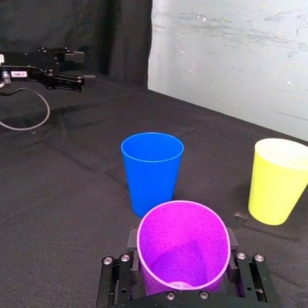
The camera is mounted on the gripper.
The yellow-green cup at x=281, y=180: how long? Roughly 9.5 cm.
How far is the purple cup at x=181, y=246 from where the picture was taken? Roughly 18.5 cm.
How far from the camera would you say the yellow-green cup at x=281, y=180 is? Roughly 24.3 cm.
